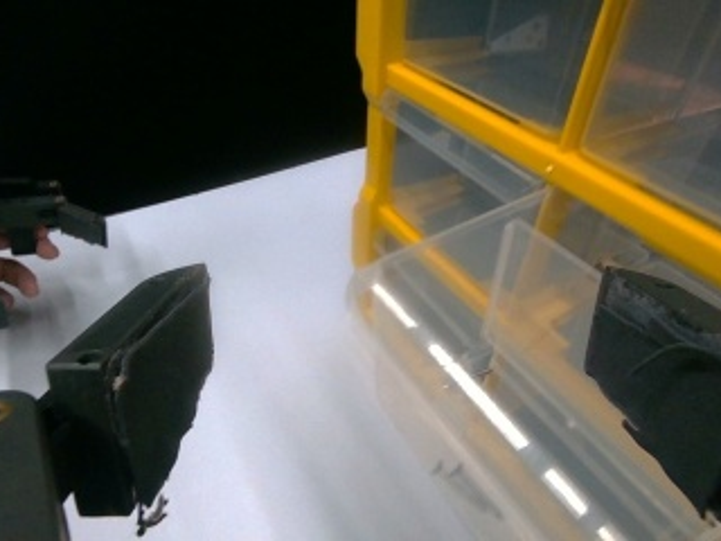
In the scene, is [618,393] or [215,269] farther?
[215,269]

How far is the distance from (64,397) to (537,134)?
19.7 cm

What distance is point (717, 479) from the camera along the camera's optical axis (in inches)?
2.71

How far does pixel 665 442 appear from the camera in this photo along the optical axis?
0.256 ft

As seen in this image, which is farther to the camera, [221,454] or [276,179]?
[276,179]

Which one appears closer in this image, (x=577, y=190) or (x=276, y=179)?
(x=577, y=190)

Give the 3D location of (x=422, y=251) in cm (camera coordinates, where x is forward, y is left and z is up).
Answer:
(18.1, -2.3, 0.7)

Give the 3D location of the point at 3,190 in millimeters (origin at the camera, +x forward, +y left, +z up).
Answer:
(356, 266, 60)

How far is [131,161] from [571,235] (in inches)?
23.28

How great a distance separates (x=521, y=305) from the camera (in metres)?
0.22

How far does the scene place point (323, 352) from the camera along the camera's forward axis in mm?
391

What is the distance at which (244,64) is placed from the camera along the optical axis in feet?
2.13

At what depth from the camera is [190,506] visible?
0.983ft

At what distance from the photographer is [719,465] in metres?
0.07

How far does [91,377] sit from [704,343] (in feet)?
0.28

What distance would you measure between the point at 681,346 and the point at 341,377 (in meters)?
0.31

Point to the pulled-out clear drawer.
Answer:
(505, 373)

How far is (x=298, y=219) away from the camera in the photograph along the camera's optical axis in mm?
527
